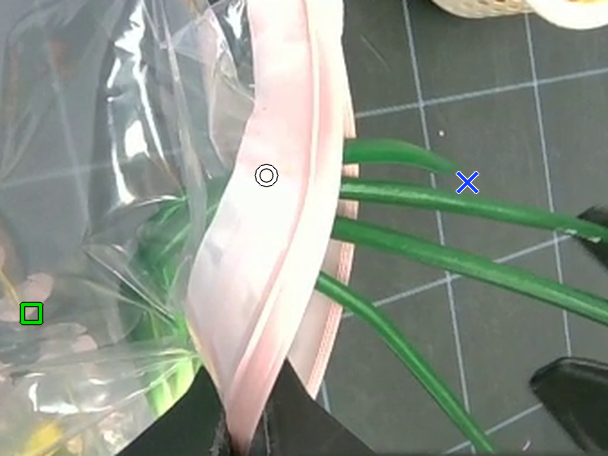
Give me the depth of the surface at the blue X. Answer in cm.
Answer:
approximately 45.2 centimeters
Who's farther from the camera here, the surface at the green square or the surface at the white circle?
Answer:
the surface at the green square
